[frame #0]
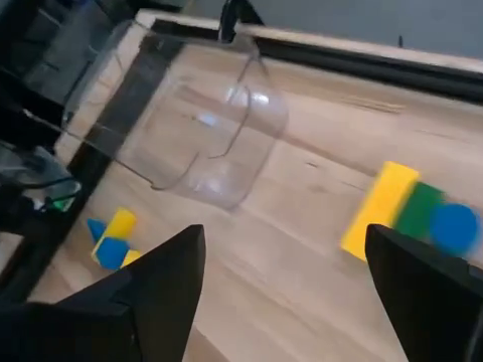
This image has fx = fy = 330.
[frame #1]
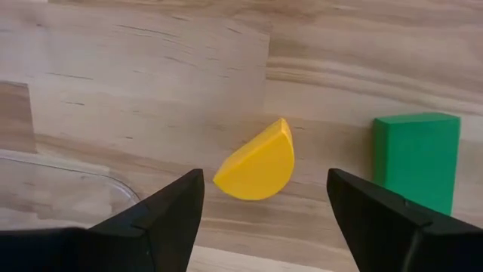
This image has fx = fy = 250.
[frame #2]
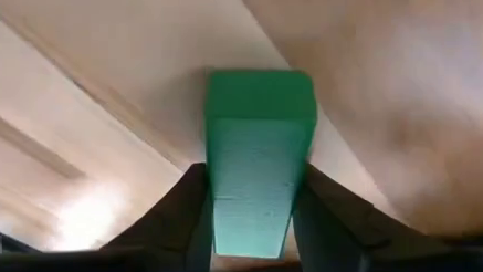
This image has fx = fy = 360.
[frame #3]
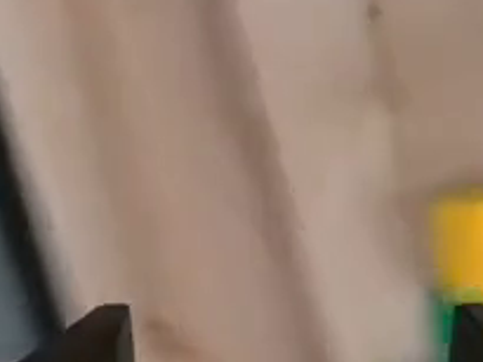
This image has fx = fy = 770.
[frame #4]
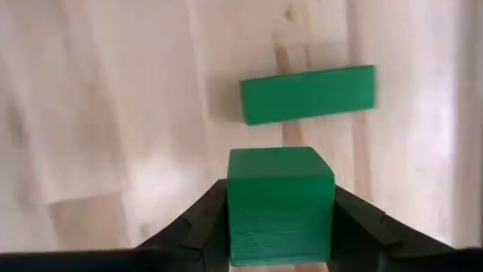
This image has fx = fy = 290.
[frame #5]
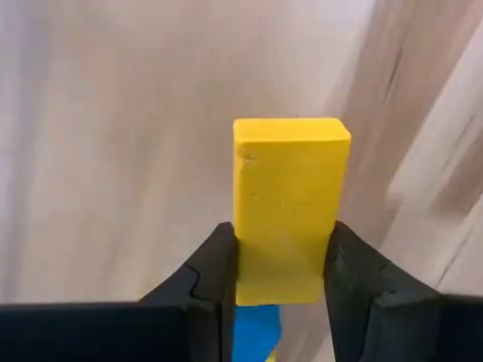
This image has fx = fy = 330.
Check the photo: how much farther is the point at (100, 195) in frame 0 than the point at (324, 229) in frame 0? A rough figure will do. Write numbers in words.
Twenty-one centimetres.
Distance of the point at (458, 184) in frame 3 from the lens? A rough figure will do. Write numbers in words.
Twenty-four centimetres.
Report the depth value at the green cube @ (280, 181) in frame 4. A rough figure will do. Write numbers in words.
Eight centimetres.
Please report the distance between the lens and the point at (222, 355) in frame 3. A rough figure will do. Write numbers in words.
Twenty-seven centimetres.
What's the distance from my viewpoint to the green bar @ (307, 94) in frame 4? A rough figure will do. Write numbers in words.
Sixteen centimetres.
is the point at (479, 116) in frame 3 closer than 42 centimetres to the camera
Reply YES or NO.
YES.
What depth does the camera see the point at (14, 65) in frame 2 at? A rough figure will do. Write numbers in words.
Ten centimetres.
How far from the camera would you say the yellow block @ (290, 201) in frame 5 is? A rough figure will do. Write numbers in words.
Eight centimetres.
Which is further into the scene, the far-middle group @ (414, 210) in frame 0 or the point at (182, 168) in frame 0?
The point at (182, 168) in frame 0.
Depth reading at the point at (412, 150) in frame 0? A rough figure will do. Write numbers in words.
Thirty centimetres.
